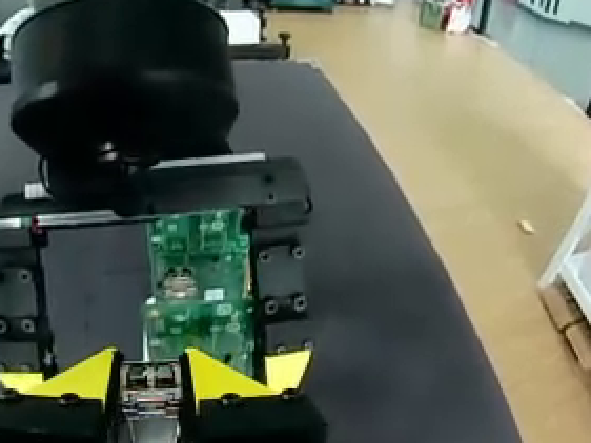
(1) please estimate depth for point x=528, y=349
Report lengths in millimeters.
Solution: approximately 1257 mm
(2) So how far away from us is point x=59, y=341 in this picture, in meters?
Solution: approximately 0.319 m
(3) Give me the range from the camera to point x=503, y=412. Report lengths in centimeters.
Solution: approximately 32.3 cm
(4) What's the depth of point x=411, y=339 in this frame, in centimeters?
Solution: approximately 37.3 cm
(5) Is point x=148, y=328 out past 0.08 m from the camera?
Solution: yep
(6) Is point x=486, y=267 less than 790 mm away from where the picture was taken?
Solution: nope
